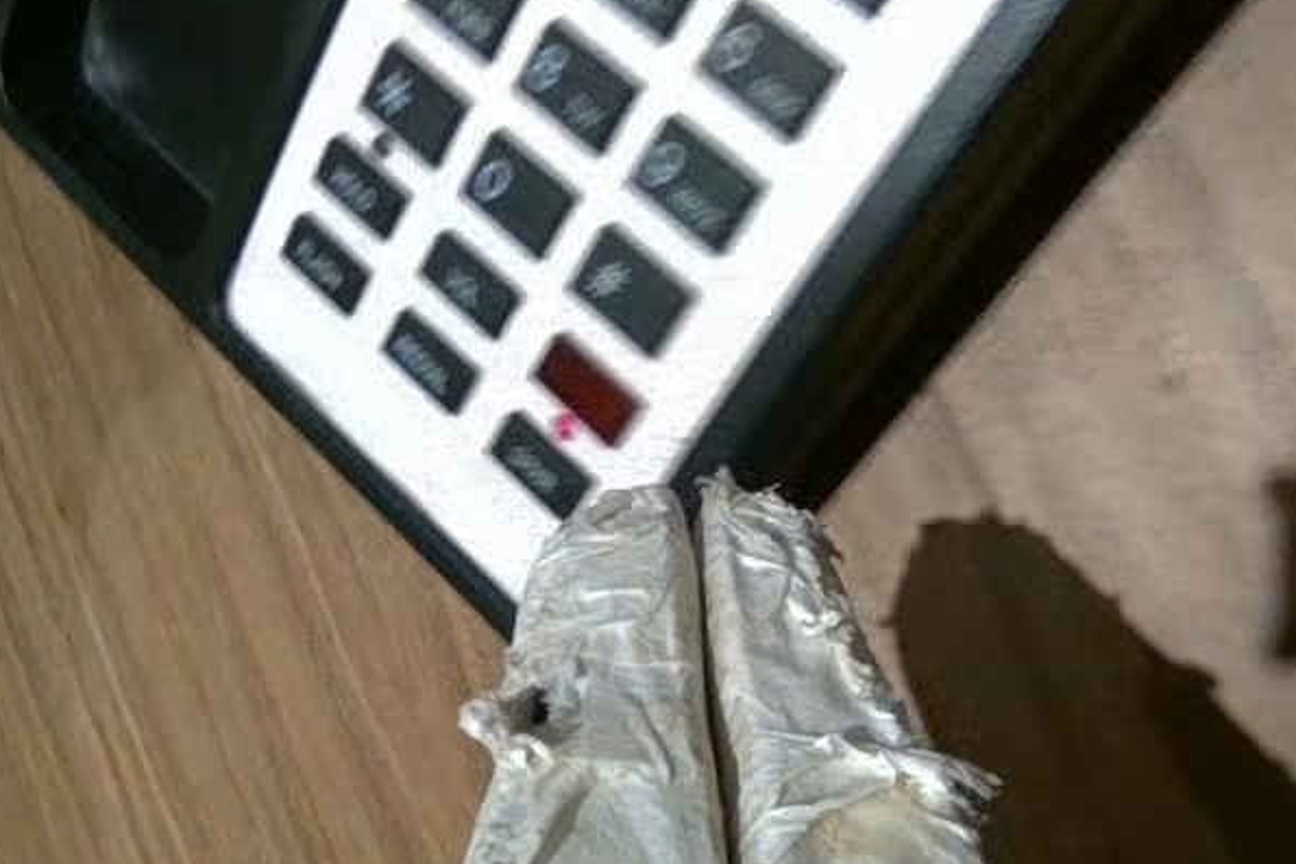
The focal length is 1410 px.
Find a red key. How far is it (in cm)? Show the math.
Location: (567, 375)
Opposite edges: (545, 352), (625, 426)
Size in the image = sqrt((625 - 545)**2 + (426 - 352)**2) = 109 px
Actual size ~ 1.4 cm
Depth = focal length * actual size / size in the image = 1410 * 1.4 / 109 = 18.1 cm
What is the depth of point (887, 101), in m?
0.148
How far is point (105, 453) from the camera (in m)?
0.279
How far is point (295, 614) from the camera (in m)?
0.260
